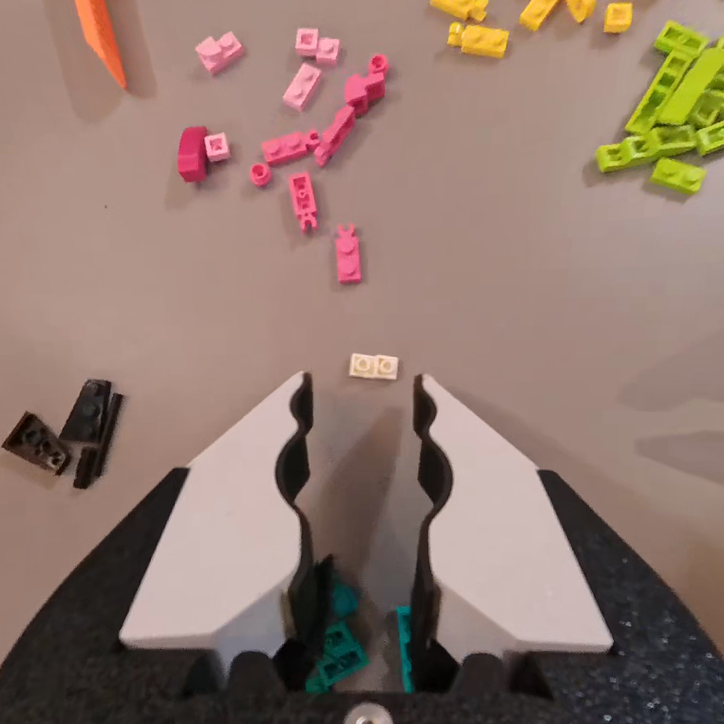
**Question:** Say the depth of the small white plate at (374, 368). Answer in mm.
**Answer:** 161

**Question:** Can you estimate how far the small white plate at (374, 368) is from the grey table at (521, 295) (mm)?
**Answer:** 59

**Question:** how far away is the spot at pixel (94, 488) from the spot at pixel (397, 121)
Answer in mm.
**Answer:** 180

**Question:** In this photo, does the grey table at (521, 295) lie less than 97 millimetres from the point the shot was taken from?
**Answer:** no

**Question:** How far away does the spot at pixel (401, 350) sit from the point where this was shot (mm)?
**Answer:** 164

**Question:** What's the distance from my viewpoint to the spot at pixel (478, 409) (mm)?
**Answer:** 157

**Question:** The spot at pixel (397, 121) — depth (mm)?
**Answer:** 185

